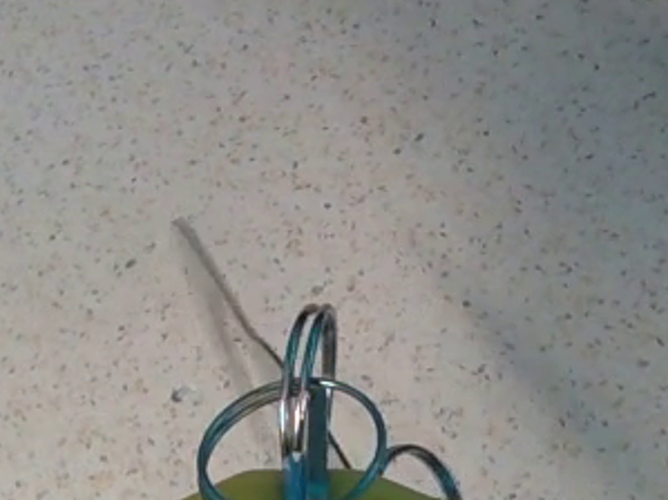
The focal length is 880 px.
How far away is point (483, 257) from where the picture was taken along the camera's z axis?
14.71 inches

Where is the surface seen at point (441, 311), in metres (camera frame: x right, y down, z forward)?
(0.044, 0.025, 0.367)

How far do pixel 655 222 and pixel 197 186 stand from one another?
0.200 metres

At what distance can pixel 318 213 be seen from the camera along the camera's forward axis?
0.389 metres

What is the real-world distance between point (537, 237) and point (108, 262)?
18.8 cm

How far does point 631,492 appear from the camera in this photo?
336mm

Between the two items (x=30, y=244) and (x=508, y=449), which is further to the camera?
(x=30, y=244)

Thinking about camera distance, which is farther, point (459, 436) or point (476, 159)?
point (476, 159)

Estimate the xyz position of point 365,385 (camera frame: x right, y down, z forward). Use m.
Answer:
(0.012, 0.054, 0.359)

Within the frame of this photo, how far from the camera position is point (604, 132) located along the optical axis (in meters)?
0.387

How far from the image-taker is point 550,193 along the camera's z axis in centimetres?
38.0

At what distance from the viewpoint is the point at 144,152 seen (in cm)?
40.9

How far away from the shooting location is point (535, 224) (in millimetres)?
376

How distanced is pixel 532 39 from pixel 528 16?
0.041 feet

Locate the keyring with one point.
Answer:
(289,420)

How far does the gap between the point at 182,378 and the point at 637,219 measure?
203 mm

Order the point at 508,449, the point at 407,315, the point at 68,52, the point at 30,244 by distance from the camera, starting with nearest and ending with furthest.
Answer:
the point at 508,449 < the point at 407,315 < the point at 30,244 < the point at 68,52

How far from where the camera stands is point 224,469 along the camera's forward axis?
0.354 metres
